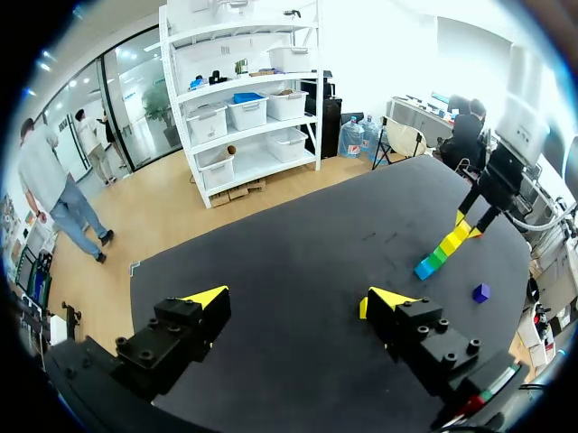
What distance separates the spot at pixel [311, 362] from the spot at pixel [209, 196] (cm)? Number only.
157.0
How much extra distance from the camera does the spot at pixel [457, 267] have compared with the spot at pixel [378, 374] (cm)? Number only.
11.6
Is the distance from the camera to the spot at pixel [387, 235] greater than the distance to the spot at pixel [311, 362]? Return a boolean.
True
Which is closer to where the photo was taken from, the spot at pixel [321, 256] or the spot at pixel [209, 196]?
spot at pixel [321, 256]
